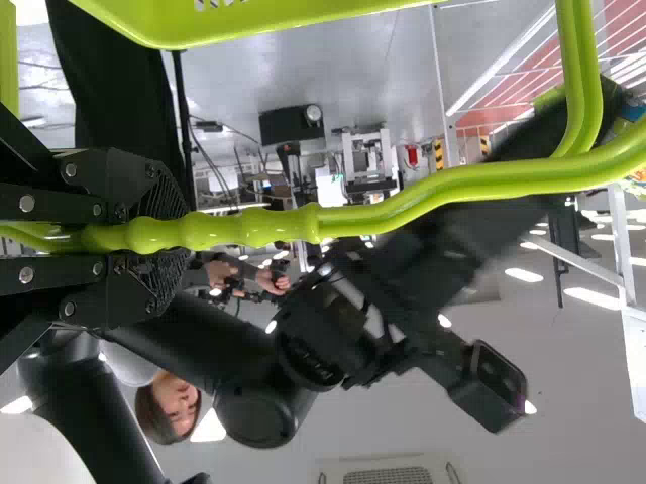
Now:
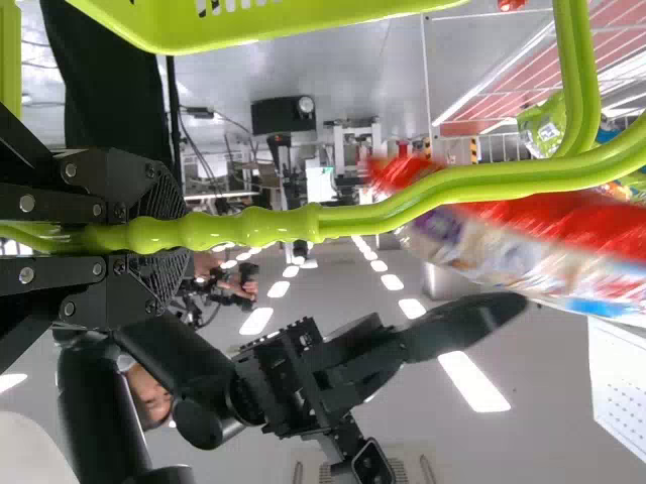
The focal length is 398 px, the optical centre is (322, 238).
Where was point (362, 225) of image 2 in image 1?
moved
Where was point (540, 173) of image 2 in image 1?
moved
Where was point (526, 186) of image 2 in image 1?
moved
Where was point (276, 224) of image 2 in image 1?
moved
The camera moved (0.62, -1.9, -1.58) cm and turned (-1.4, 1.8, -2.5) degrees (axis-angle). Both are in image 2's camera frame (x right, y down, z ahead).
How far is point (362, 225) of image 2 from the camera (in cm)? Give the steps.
Match in image 1: it moved, so can't triangulate
Depth by eye ≈ 13.8 cm
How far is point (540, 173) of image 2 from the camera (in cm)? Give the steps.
Match in image 1: it moved, so can't triangulate
Depth by eye ≈ 13.2 cm
